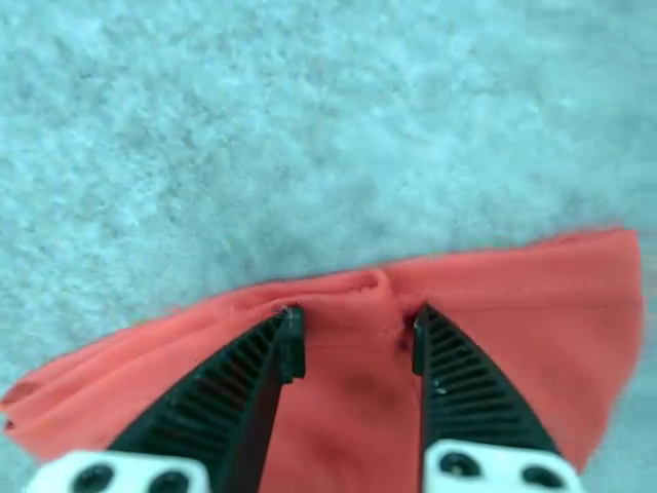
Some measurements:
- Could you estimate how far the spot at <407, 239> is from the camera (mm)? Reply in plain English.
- That's 116 millimeters.
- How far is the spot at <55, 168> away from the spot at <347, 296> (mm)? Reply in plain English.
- About 77 millimeters.
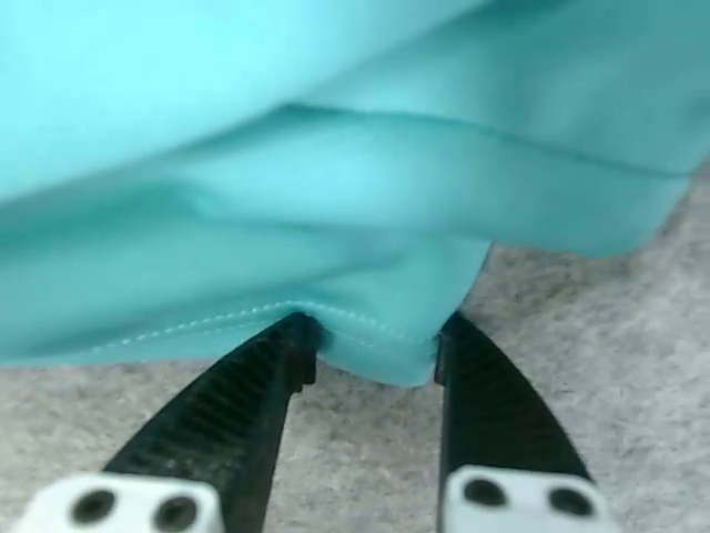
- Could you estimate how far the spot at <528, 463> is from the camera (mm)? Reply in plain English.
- That's 83 millimeters.
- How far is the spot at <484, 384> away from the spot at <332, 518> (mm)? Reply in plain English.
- About 81 millimeters.
